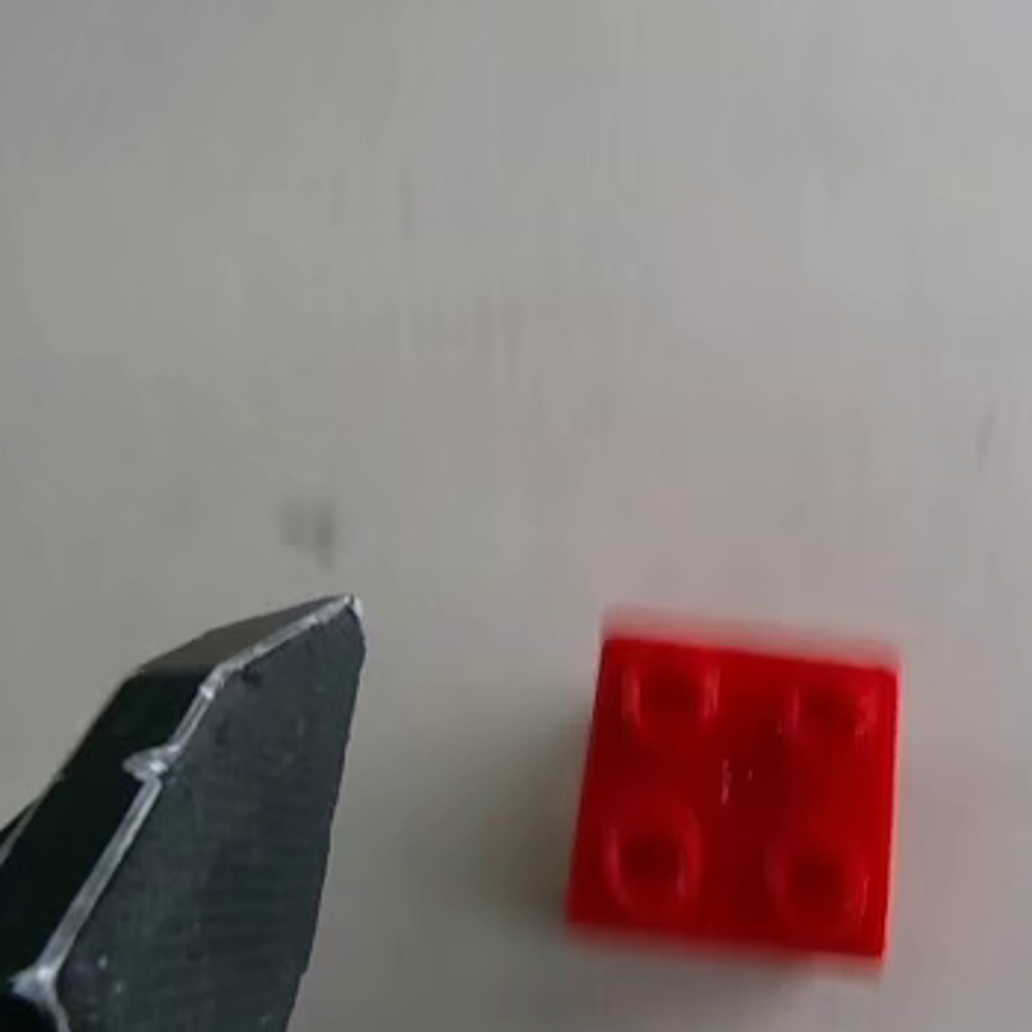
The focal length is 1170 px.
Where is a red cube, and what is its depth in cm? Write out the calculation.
Pixel: (735, 821)
Edges: (586, 775), (891, 805)
Apparent span = sqrt((891 - 586)^2 + (805 - 775)^2) = 306 px
Real span ≈ 3.1 cm
Distance from the camera = focal length * real span / apparent span = 1170 * 3.1 / 306 = 11.9 cm
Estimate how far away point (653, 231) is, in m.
0.181
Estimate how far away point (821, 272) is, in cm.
18.0
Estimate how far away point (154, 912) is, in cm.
6.5
